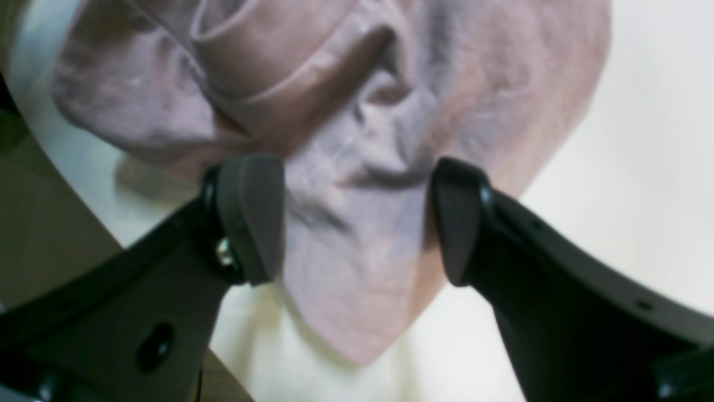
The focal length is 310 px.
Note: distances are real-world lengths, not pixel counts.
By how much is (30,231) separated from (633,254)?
51.64 inches

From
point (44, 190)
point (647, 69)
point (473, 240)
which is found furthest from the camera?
point (44, 190)

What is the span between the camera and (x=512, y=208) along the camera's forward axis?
75 millimetres

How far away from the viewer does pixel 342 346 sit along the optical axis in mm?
142

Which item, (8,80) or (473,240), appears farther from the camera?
(8,80)

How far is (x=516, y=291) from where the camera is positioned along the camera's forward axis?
0.070 metres

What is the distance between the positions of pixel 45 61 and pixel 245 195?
18.2 cm

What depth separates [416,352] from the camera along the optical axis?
7.05 inches

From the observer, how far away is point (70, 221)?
2.843ft

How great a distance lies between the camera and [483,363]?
18.1 cm

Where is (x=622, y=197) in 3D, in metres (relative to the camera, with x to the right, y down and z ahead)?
(0.149, -0.002, 0.170)

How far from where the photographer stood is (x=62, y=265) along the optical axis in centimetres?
88.3

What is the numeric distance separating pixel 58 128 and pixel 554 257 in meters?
0.237

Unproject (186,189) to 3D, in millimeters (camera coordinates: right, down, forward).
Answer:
(-95, -7, 169)

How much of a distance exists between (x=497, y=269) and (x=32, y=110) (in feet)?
0.800

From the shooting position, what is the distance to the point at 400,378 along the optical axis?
18.1cm

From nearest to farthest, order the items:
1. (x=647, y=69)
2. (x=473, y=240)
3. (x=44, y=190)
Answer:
(x=473, y=240) → (x=647, y=69) → (x=44, y=190)

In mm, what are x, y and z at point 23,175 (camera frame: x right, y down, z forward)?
(-944, -73, 847)

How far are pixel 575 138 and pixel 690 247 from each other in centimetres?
9.6

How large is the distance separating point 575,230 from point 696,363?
0.155m

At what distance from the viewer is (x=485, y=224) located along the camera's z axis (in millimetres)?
74

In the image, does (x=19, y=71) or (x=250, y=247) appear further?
(x=19, y=71)

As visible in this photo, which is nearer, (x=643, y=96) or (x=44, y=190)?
(x=643, y=96)
